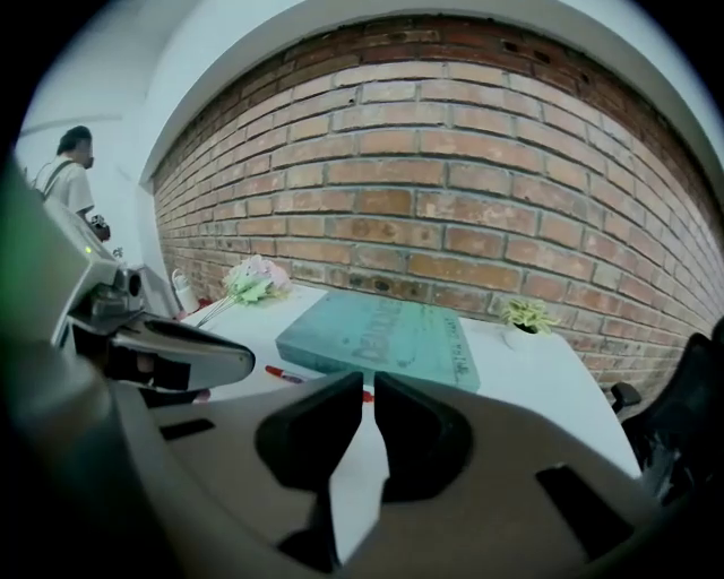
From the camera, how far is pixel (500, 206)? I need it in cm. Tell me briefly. Approximately 24.5 cm.
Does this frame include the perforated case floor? no
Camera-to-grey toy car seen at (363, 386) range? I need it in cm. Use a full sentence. I don't see the grey toy car anywhere in the frame.
